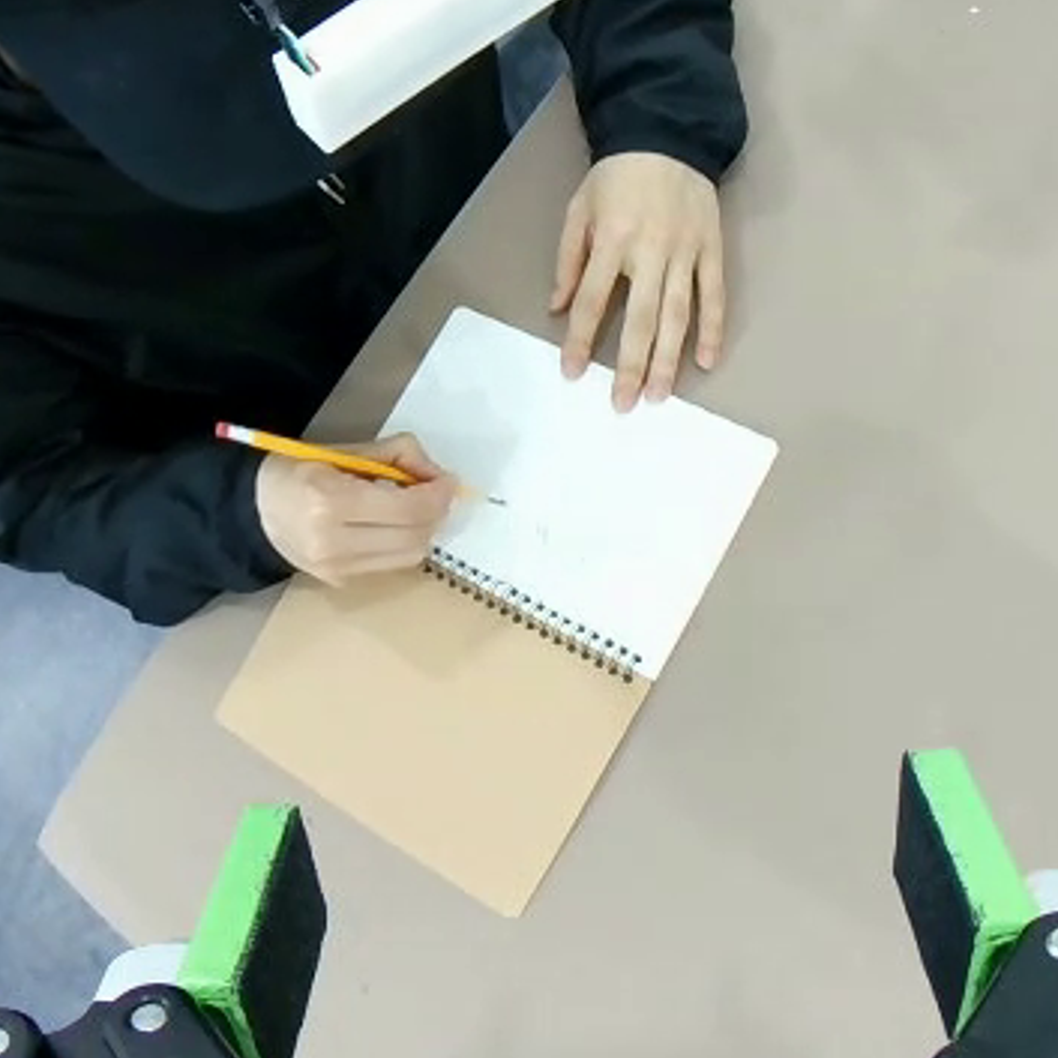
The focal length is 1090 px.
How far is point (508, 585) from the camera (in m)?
0.571
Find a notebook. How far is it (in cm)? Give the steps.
Position in the image: (457, 699)
Endpoints: (364, 822), (611, 397)
Apparent size = √((611 − 364)² + (822 − 397)²) = 492 px
Physical size ≈ 26.5 cm
Distance from the camera = focal length × physical size ÷ apparent size = 1090 × 26.5 ÷ 492 = 58.7 cm
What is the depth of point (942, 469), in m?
0.528
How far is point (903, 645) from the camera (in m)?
0.507
